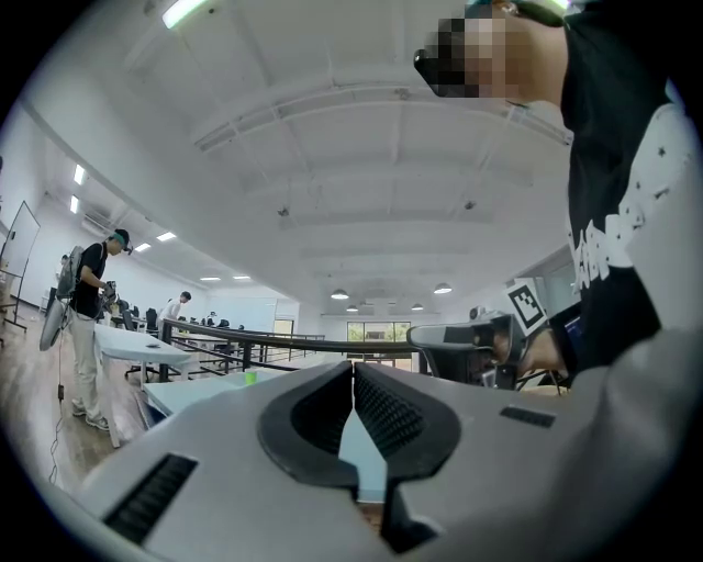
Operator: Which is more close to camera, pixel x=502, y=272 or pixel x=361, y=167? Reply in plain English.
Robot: Comparing pixel x=502, y=272 with pixel x=361, y=167, the nearer to the camera is pixel x=361, y=167.
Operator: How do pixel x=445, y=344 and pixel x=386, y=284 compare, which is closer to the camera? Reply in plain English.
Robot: Looking at pixel x=445, y=344 and pixel x=386, y=284, what sits nearer the lens is pixel x=445, y=344.
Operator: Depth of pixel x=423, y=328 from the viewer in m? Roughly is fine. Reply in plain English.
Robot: Pixel x=423, y=328 is at a depth of 0.2 m.
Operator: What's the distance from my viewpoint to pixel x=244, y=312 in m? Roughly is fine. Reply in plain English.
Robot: Along the camera's viewing axis, pixel x=244, y=312 is 5.2 m out.
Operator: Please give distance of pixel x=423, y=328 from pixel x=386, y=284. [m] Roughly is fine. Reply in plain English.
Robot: Measured point to point, pixel x=423, y=328 and pixel x=386, y=284 are 6.4 m apart.
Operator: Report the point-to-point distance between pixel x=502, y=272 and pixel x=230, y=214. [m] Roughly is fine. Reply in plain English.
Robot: From pixel x=502, y=272 to pixel x=230, y=214 it is 6.3 m.
